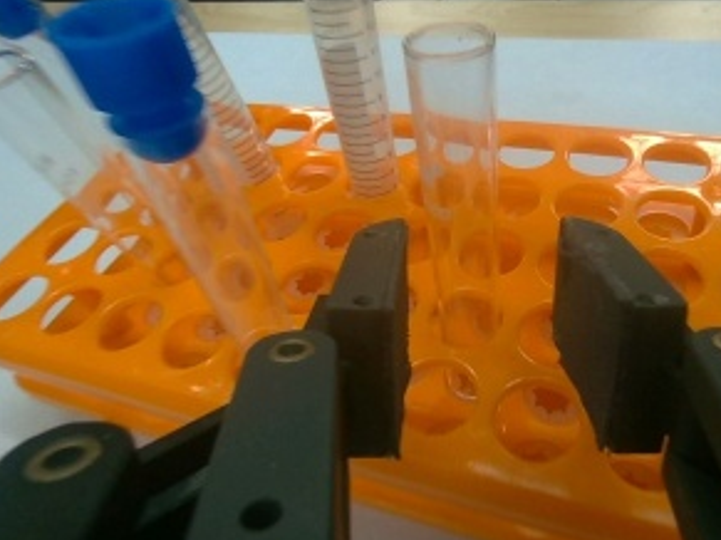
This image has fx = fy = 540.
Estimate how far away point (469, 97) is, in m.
0.09
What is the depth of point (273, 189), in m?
0.18
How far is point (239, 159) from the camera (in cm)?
17.2
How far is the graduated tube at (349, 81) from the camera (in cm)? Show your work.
True size: about 1.6 cm
Edges: (325, 88), (382, 73)
Apparent size = sqrt((382 - 325)^2 + (88 - 73)^2) = 59 px
Depth = focal length * true size / apparent size = 540 * 1.6 / 59 = 14.6 cm
